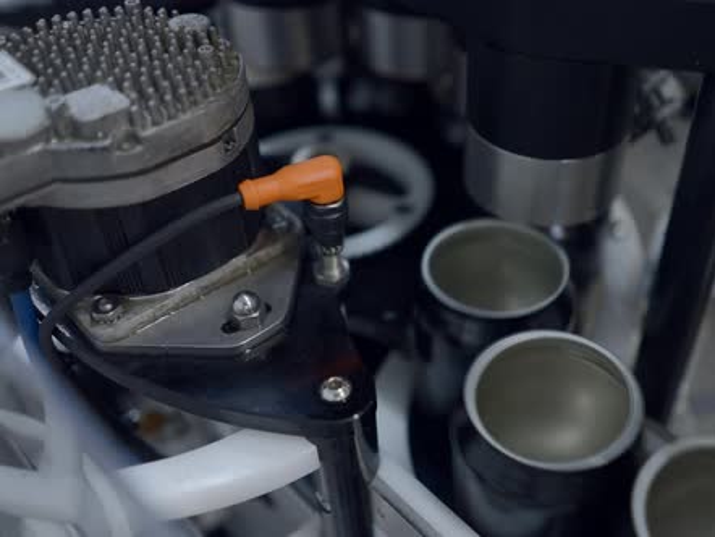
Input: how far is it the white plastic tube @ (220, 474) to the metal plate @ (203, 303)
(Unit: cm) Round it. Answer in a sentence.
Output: The real-world distance between the white plastic tube @ (220, 474) and the metal plate @ (203, 303) is approximately 10 cm.
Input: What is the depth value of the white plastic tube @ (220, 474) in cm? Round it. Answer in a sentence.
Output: The scene depth at the white plastic tube @ (220, 474) is 72 cm.
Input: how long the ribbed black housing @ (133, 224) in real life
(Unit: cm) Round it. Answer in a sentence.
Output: In the real world, the longest dimension of the ribbed black housing @ (133, 224) is about 12 cm.
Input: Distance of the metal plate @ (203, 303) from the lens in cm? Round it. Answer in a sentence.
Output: Measured from the camera, the metal plate @ (203, 303) is 76 cm away.
